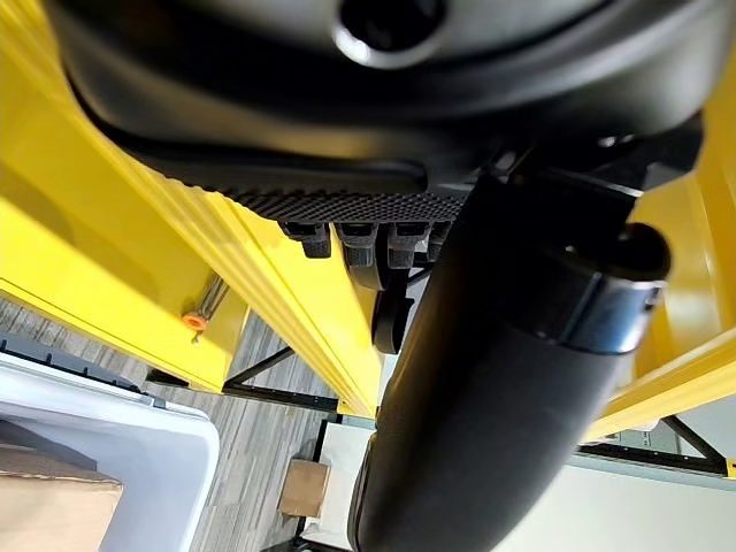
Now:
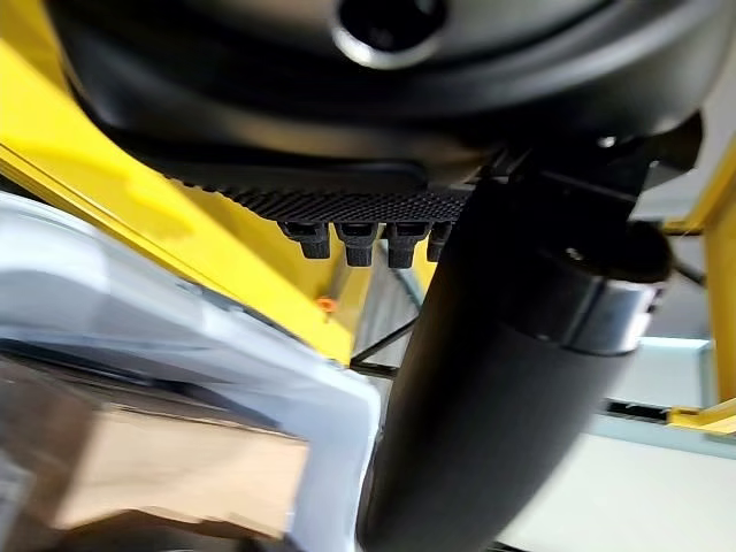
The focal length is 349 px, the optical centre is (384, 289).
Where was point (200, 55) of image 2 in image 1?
on the gripper
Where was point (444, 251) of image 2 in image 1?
on the gripper
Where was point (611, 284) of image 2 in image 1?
on the gripper
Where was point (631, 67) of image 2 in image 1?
on the gripper
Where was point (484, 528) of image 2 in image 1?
on the gripper
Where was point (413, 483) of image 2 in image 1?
on the gripper
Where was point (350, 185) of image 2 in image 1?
on the gripper
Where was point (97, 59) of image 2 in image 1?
on the gripper
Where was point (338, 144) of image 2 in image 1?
on the gripper
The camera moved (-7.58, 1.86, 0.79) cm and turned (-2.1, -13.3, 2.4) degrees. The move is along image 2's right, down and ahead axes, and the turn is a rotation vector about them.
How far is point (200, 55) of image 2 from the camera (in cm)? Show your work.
Match in image 1: it moves with the camera, so can't triangulate
Depth by eye: about 4.5 cm
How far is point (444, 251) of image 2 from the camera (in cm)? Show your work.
Match in image 1: it moves with the camera, so can't triangulate
Depth by eye: about 6.5 cm
